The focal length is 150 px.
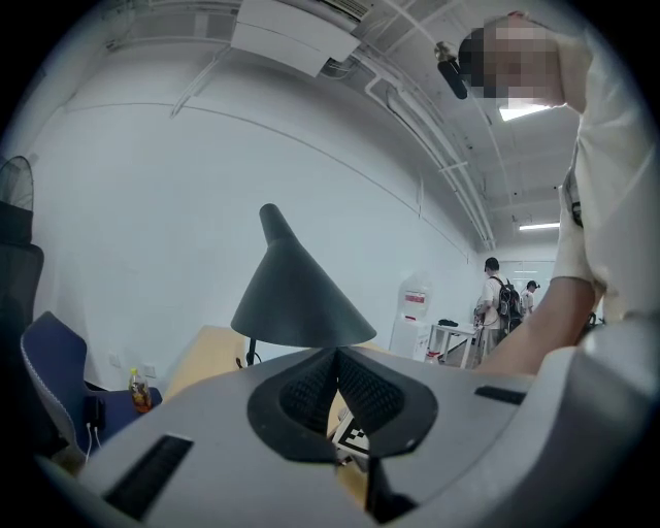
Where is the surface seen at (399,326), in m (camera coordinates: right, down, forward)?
(0.664, 0.595, 1.413)

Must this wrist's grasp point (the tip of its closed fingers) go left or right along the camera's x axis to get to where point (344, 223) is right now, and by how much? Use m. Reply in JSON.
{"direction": "right", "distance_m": 0.090}

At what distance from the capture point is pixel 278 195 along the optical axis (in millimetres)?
923

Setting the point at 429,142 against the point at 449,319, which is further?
the point at 449,319

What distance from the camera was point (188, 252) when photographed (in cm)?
66.5

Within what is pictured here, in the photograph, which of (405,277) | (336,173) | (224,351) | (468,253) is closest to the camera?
(224,351)

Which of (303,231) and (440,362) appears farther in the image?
(440,362)

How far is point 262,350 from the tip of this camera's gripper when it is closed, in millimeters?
564

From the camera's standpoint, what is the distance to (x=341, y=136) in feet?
3.874

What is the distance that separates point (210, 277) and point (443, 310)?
2.900 m

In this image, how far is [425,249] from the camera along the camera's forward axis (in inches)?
70.89

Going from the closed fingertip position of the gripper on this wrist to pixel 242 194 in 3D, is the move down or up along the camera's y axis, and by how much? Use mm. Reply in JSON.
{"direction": "up", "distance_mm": 486}

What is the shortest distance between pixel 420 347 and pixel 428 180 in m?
2.256

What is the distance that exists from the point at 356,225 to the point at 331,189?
34.6 cm

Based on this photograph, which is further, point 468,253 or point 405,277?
point 468,253

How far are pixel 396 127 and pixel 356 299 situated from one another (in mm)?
2346

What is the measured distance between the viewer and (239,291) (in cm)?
80.7

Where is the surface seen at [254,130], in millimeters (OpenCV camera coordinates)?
(-545, -950, 814)

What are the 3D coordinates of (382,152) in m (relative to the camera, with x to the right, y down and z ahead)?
(0.546, -1.256, 1.444)

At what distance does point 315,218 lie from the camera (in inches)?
41.42

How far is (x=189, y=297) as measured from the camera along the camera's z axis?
2.172 ft

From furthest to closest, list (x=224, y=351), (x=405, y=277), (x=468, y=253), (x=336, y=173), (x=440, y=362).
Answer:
(x=468, y=253), (x=440, y=362), (x=405, y=277), (x=336, y=173), (x=224, y=351)

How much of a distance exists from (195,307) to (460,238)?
12.949 feet

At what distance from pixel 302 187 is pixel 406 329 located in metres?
1.511

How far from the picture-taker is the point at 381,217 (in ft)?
4.546

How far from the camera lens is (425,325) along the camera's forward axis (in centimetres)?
131.3

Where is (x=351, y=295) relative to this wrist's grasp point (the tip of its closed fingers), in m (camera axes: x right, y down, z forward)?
(0.139, 0.175, 1.086)
